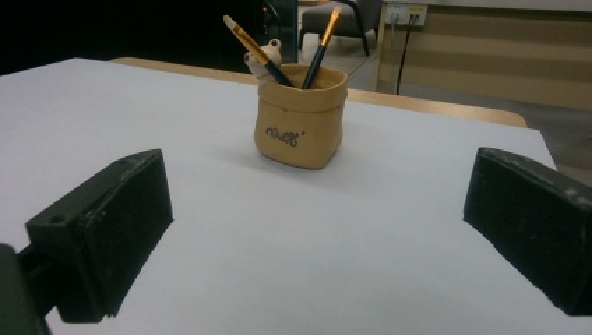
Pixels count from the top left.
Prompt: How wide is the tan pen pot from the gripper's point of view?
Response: 7.3 cm

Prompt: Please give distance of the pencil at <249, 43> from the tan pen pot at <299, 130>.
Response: 7.9 cm

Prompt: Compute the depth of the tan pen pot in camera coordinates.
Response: 25.8 cm

